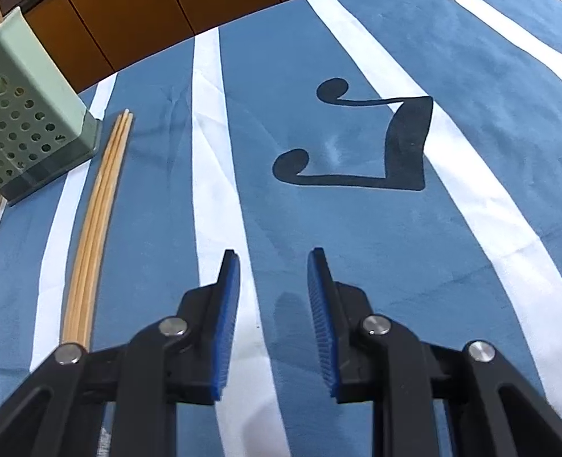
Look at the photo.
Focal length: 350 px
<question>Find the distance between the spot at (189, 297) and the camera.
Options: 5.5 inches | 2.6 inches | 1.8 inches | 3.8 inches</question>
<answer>3.8 inches</answer>
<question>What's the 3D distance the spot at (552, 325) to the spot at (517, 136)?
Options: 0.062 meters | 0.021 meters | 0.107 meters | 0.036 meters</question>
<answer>0.107 meters</answer>
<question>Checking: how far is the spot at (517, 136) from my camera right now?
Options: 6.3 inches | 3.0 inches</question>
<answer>6.3 inches</answer>
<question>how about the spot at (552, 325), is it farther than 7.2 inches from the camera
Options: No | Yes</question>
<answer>No</answer>
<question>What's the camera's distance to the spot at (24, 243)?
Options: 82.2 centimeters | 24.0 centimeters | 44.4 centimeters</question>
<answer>24.0 centimeters</answer>
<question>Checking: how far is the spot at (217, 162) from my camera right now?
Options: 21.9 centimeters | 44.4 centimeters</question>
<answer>21.9 centimeters</answer>
